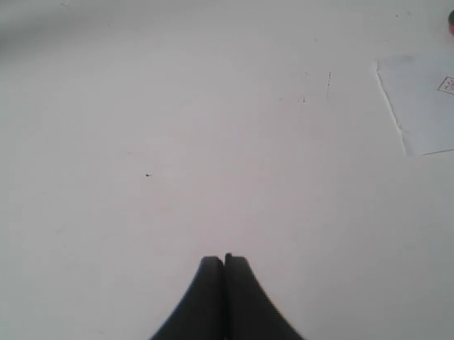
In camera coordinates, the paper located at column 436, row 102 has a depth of 34.9 centimetres.
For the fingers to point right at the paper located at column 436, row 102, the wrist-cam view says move up.
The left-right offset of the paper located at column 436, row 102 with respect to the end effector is 18.6 centimetres to the right.
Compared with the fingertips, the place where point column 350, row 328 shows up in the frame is lower.
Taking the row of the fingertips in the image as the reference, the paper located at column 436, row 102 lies above it.
